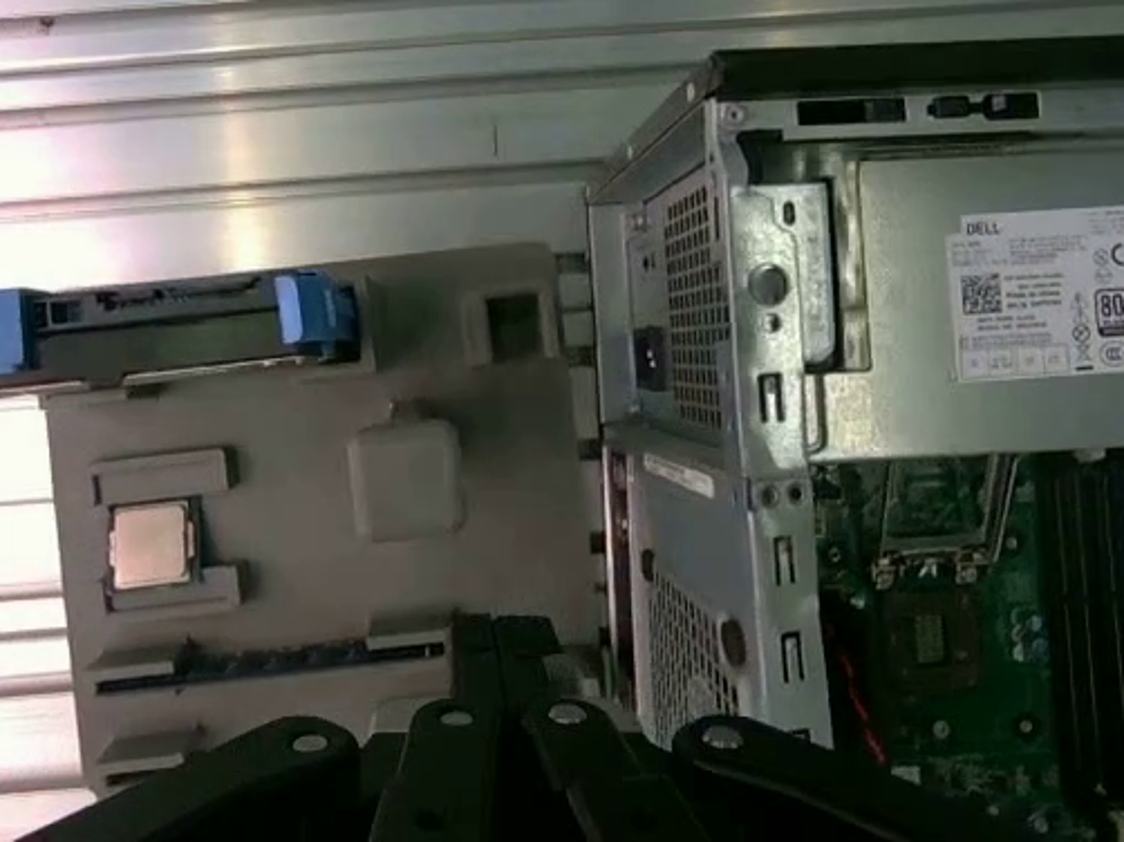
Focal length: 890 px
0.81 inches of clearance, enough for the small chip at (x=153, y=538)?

no

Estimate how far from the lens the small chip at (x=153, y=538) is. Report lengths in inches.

It's 14.0 inches away.

